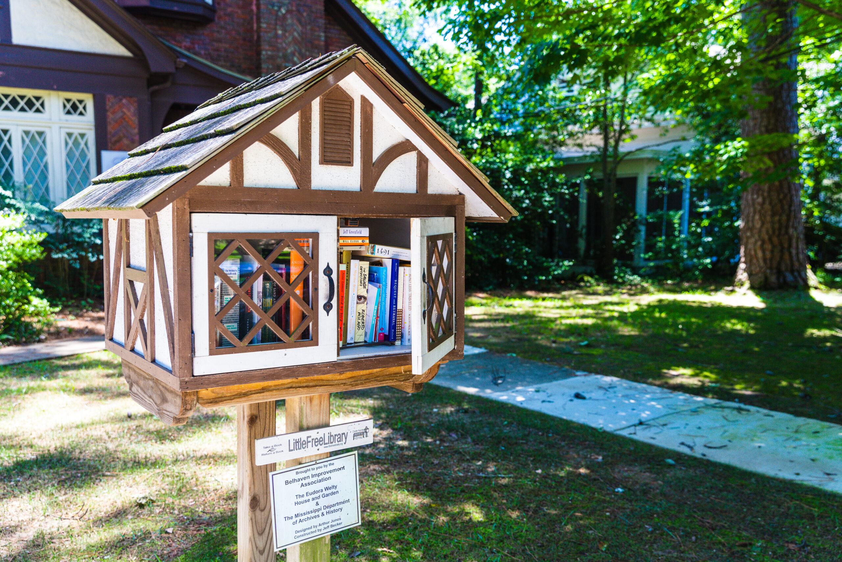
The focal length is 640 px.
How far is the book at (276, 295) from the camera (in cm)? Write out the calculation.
Opposite edges: (278, 263), (280, 327)
Actual span ≈ 21.9 cm
Span in the image = √((280 − 278)² + (327 − 263)²) = 64 px
Distance from the camera = focal length × actual span ÷ span in the image = 640 × 21.9 ÷ 64 = 219.0 cm
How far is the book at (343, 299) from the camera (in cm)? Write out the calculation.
Opposite edges: (344, 263), (341, 344)
Actual span ≈ 30.8 cm
Span in the image = √((344 − 341)² + (344 − 263)²) = 81 px
Distance from the camera = focal length × actual span ÷ span in the image = 640 × 30.8 ÷ 81 = 243.4 cm
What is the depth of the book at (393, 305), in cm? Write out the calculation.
Opposite edges: (393, 258), (391, 341)
Actual span ≈ 32.6 cm
Span in the image = √((393 − 391)² + (341 − 258)²) = 83 px
Distance from the camera = focal length × actual span ÷ span in the image = 640 × 32.6 ÷ 83 = 251.4 cm
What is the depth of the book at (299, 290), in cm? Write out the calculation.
Opposite edges: (301, 238), (301, 339)
Actual span ≈ 33.8 cm
Span in the image = 339 − 238 = 101 px
Distance from the camera = focal length × actual span ÷ span in the image = 640 × 33.8 ÷ 101 = 214.2 cm
